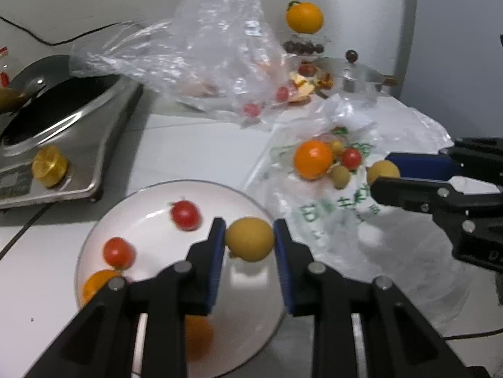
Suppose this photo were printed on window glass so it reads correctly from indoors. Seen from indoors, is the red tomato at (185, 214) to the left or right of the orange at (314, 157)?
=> left
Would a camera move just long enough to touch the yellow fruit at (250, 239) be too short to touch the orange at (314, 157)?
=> yes
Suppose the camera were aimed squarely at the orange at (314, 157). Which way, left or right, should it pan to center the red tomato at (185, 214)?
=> left
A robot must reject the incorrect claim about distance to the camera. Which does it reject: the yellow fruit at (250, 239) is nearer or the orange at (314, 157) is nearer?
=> the orange is nearer
